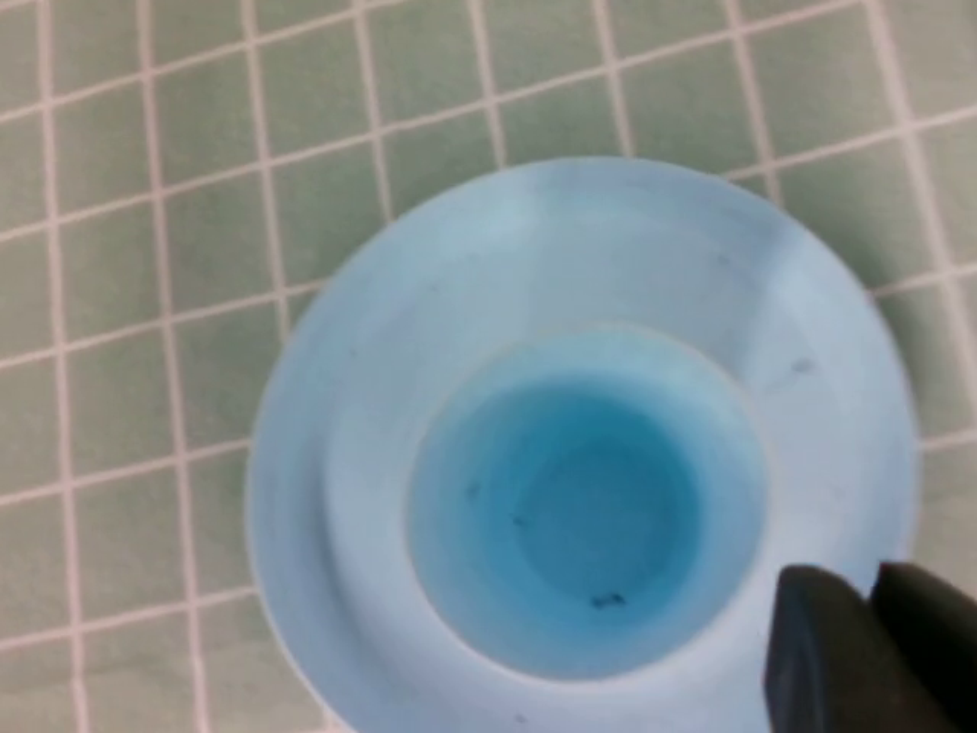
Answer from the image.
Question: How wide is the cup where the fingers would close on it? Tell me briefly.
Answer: Maybe 4.4 in.

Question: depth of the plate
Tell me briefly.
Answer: Maybe 12.0 in.

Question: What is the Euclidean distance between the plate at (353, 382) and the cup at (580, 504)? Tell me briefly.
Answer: roughly 3.3 in

